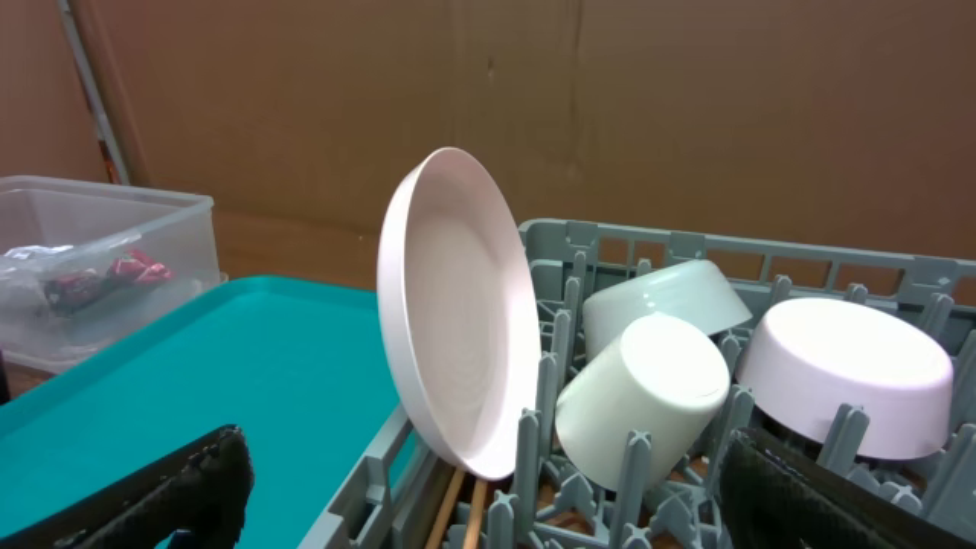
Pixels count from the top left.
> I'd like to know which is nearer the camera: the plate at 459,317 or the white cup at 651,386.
The white cup.
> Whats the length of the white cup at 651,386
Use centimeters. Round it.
10 centimeters.
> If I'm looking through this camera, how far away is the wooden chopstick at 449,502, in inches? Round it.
11 inches.
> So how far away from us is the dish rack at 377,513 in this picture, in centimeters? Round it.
20 centimeters.
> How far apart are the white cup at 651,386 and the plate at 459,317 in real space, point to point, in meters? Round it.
0.12 meters.
